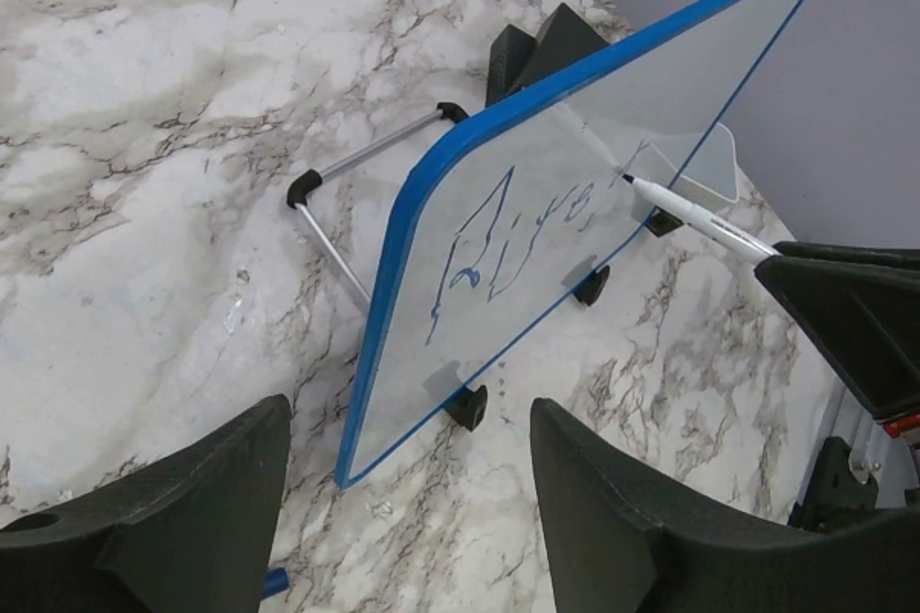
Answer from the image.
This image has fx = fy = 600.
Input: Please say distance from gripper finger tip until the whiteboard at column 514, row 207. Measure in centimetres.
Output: The fingertips are 7.6 cm from the whiteboard.
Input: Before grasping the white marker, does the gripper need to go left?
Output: no
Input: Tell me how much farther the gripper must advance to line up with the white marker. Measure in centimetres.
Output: About 11.8 cm.
